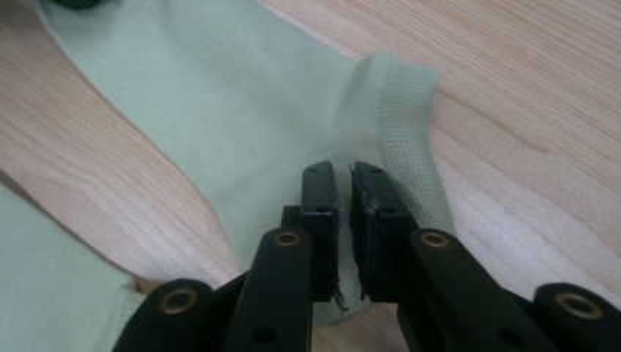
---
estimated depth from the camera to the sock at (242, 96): 104 mm
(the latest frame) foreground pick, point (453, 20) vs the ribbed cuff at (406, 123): The ribbed cuff at (406, 123)
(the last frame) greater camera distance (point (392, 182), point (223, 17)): Point (223, 17)
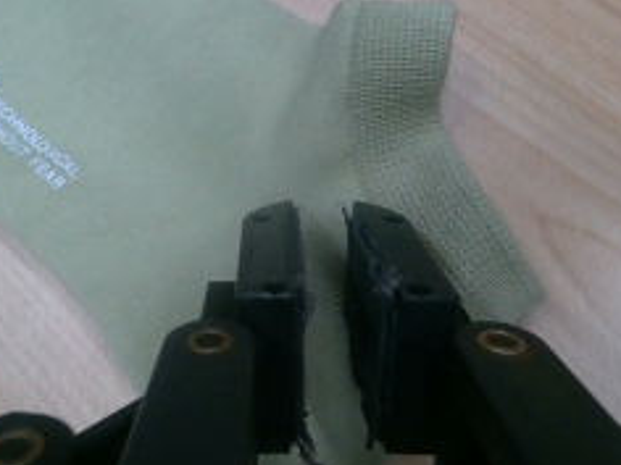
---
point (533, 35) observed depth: 129 mm
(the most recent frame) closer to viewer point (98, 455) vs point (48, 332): Point (98, 455)
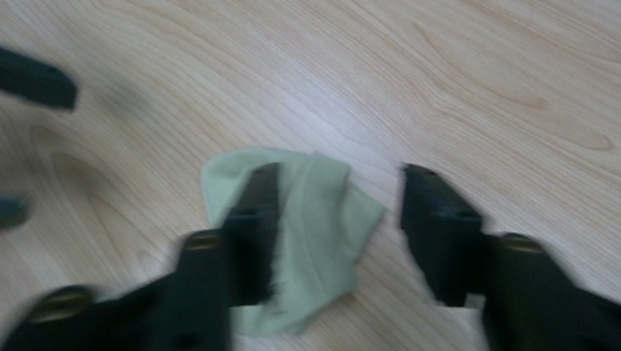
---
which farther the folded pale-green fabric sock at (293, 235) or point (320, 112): Point (320, 112)
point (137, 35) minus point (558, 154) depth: 42 mm
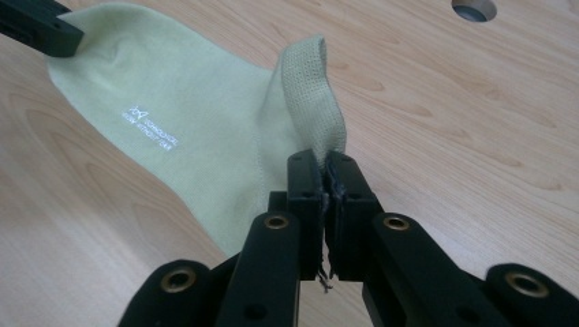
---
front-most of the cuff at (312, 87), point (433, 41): The cuff at (312, 87)
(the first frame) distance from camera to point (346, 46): 131 mm
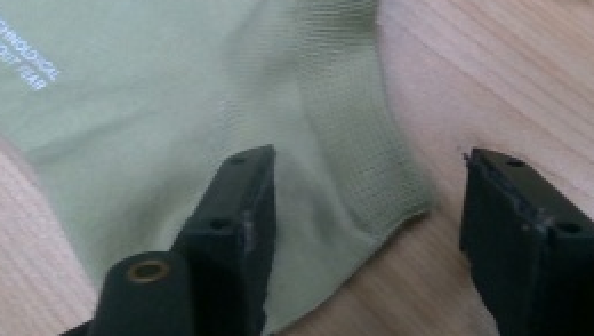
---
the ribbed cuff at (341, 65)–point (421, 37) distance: 33 mm
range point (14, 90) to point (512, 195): 115 mm
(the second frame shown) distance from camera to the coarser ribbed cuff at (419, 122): 107 mm
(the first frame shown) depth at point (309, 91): 103 mm
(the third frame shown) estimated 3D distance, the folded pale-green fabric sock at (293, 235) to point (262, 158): 50 mm
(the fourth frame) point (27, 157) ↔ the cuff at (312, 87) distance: 275 mm
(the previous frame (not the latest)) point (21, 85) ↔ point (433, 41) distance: 417 mm
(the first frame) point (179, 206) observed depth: 115 mm
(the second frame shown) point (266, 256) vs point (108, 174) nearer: Point (266, 256)
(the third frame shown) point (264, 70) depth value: 211 mm
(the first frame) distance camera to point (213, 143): 100 mm
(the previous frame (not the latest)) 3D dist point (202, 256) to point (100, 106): 124 mm
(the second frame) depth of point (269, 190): 99 mm
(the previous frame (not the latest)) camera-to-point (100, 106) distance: 157 mm
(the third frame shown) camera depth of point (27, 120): 205 mm
